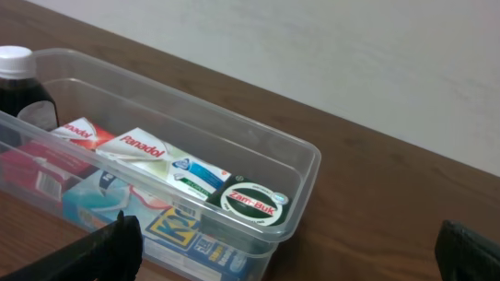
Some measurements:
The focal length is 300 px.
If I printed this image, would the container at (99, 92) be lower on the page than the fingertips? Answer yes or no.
No.
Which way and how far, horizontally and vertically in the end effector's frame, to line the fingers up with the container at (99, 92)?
22.3 cm to the left; 3.0 cm down.
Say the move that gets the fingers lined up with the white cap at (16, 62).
24.6 cm to the left; 1.9 cm up.
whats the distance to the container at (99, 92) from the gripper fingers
34.6 cm.
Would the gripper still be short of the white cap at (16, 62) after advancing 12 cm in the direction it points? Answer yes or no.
Yes.
